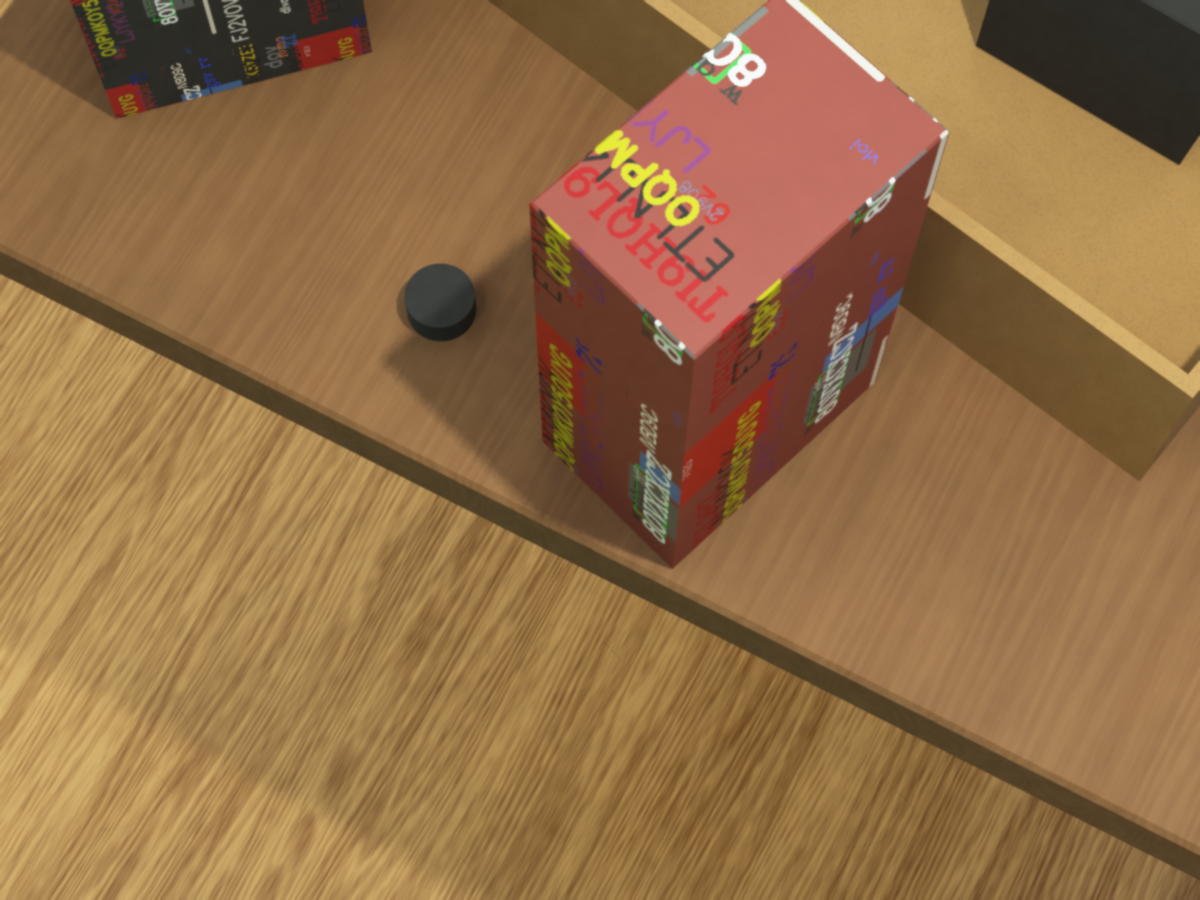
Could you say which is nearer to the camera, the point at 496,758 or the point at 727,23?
the point at 727,23

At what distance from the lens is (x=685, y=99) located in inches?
24.94

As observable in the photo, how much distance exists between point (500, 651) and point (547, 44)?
764 mm

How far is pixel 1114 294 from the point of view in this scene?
0.81 m

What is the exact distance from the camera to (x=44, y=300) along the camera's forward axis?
1.64 meters

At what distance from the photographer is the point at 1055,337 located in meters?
0.75

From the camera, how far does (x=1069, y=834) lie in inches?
59.46

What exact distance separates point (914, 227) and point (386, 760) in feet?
3.01

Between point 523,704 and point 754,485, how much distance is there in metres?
0.79

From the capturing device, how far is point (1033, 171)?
82.3 cm

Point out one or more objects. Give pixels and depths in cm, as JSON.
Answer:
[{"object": "box", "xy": [726, 272], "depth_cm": 61.5}]

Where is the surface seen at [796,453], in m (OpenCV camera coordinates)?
(0.067, 0.001, 0.786)

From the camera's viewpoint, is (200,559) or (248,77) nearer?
(248,77)

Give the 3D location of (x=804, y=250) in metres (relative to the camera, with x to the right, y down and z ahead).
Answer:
(0.054, -0.053, 0.617)

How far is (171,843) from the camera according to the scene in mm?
1506

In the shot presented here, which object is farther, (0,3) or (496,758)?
(0,3)

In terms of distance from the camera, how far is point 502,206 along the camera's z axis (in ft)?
2.69

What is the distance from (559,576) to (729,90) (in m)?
0.96
